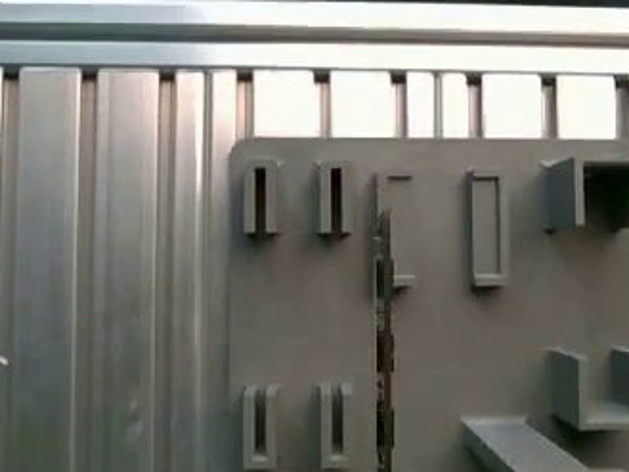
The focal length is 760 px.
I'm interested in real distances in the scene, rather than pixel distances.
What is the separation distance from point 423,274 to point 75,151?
186mm

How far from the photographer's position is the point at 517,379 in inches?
14.87

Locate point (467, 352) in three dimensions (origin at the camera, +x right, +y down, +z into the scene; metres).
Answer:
(0.077, 0.058, 0.378)

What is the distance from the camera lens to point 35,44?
0.386m

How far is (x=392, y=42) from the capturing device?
394 millimetres

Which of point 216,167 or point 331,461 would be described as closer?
point 331,461

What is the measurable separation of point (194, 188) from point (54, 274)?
8.1 cm

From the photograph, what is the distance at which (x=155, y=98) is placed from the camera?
0.387m

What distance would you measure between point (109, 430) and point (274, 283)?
0.359 ft

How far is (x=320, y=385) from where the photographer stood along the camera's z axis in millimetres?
375

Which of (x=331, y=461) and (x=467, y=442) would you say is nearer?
(x=331, y=461)

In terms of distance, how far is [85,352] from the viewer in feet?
1.247

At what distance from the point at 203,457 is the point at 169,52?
0.673 feet

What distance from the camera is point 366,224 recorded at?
1.244ft

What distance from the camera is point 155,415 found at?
380mm

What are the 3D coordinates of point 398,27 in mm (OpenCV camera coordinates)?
(44, -108, 391)

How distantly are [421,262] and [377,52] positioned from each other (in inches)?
4.38

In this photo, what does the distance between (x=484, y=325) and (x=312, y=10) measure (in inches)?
7.23

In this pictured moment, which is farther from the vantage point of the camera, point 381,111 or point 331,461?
point 381,111

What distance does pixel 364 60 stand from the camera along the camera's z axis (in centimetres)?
39.1

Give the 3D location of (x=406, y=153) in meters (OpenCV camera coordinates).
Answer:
(0.046, -0.041, 0.382)
